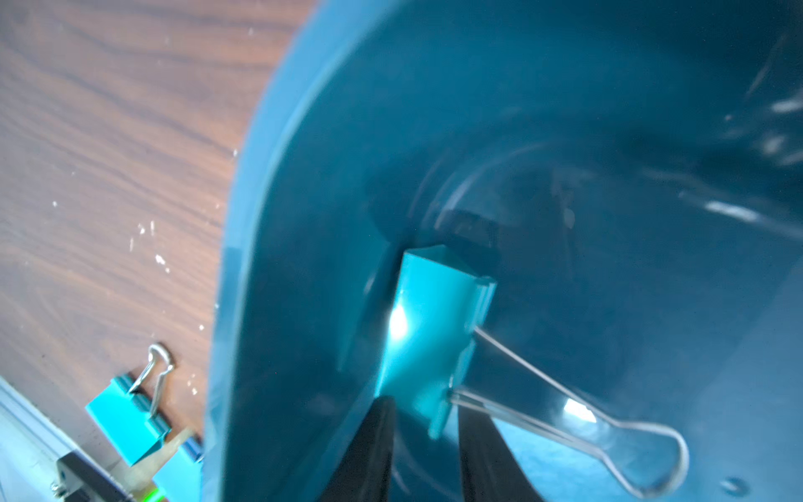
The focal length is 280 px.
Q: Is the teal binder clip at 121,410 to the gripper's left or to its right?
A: Left
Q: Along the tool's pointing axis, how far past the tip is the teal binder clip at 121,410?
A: Approx. 61 mm
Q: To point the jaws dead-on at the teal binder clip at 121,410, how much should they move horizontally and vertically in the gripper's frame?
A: Left 198 mm, down 85 mm
